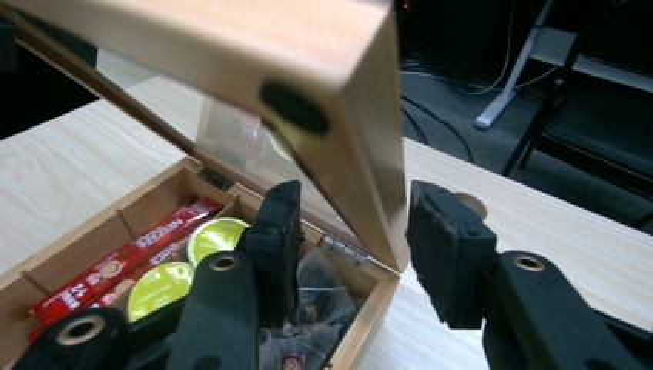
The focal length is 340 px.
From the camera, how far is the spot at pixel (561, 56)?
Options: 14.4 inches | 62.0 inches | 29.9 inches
62.0 inches
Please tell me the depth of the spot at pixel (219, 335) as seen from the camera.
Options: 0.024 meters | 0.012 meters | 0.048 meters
0.048 meters
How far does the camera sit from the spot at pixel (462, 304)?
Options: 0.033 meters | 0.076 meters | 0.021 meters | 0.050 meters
0.076 meters
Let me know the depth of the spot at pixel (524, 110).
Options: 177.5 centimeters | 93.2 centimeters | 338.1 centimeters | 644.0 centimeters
177.5 centimeters
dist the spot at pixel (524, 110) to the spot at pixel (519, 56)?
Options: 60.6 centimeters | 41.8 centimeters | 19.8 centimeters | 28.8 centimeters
28.8 centimeters
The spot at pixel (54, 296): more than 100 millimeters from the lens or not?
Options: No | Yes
Yes
